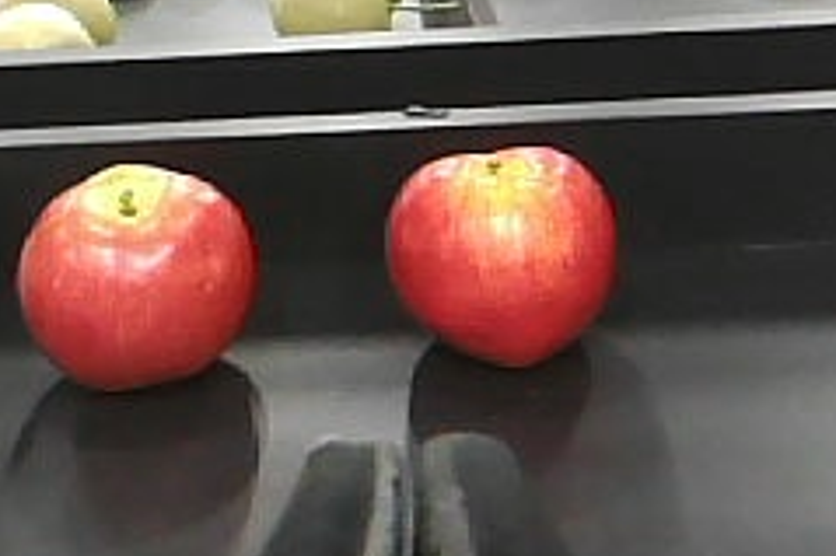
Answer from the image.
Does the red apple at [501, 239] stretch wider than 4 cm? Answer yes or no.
Yes
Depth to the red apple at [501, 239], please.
Around 70.2 cm.
